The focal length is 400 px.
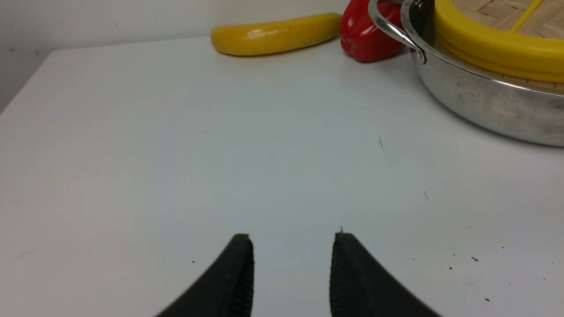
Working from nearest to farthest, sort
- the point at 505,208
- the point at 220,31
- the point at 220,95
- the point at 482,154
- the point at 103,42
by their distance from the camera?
1. the point at 505,208
2. the point at 482,154
3. the point at 220,95
4. the point at 220,31
5. the point at 103,42

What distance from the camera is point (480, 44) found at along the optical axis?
0.307 m

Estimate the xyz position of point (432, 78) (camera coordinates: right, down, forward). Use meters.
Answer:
(0.130, -0.075, 0.351)

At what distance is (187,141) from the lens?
37.3 centimetres

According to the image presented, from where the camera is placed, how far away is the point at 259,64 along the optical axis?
0.472 metres

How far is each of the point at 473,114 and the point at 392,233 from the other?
0.134 meters

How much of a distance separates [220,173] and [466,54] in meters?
0.224

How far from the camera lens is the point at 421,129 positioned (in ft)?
1.193

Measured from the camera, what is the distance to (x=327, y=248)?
276 mm

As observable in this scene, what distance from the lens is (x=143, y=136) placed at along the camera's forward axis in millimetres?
384

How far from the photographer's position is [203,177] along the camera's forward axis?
33.7 cm

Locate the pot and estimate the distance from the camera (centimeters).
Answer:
(484, 101), 31.4 centimeters

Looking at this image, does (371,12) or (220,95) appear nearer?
(371,12)

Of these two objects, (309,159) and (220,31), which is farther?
(220,31)

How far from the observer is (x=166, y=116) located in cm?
40.8

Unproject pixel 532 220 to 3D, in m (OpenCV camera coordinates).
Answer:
(0.175, 0.040, 0.281)

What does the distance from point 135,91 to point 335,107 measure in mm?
223

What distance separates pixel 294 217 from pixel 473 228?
126mm
